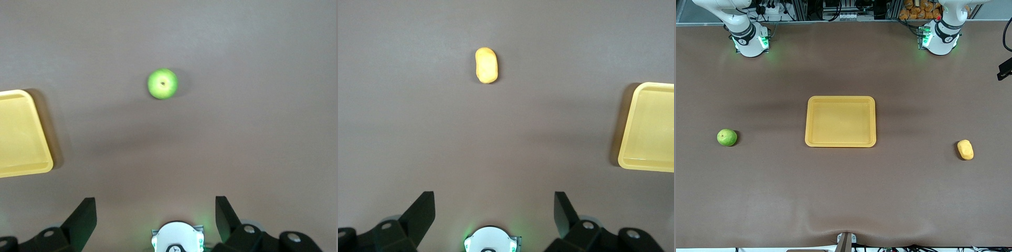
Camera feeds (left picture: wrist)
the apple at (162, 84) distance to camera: 509 mm
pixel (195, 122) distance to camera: 608 mm
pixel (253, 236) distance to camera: 99 mm
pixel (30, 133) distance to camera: 625 mm
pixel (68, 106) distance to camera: 604 mm
